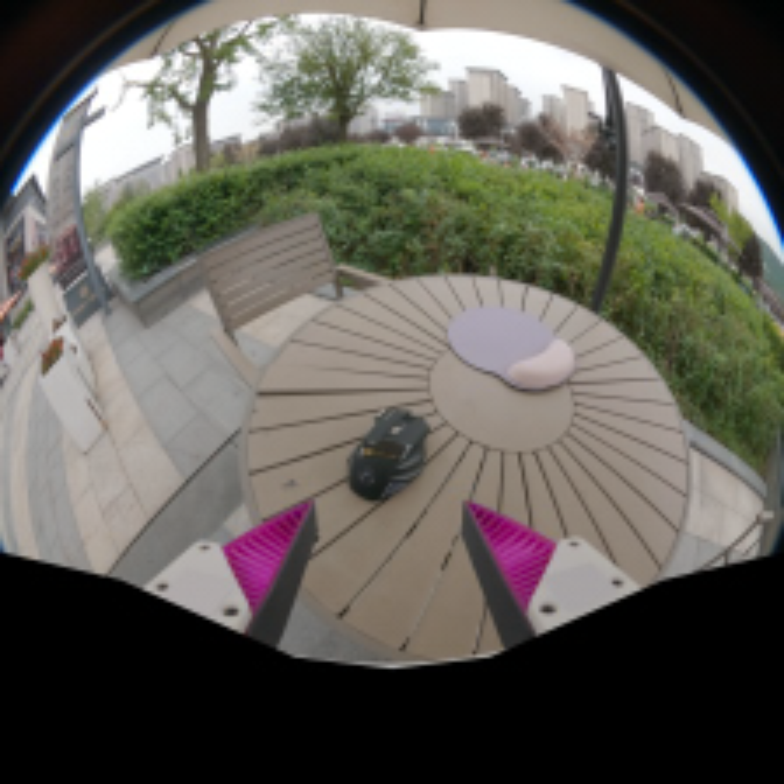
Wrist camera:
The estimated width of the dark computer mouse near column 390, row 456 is 0.07 m.
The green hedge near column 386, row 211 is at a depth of 2.09 m.
